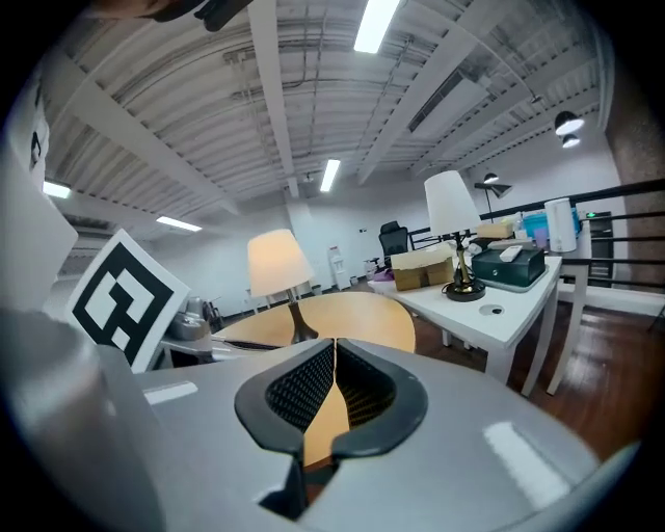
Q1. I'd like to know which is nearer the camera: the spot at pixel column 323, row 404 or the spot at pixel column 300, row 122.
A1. The spot at pixel column 323, row 404.

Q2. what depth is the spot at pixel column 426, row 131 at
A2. 2.10m.

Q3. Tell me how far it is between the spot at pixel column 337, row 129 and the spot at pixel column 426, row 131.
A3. 1.63m.

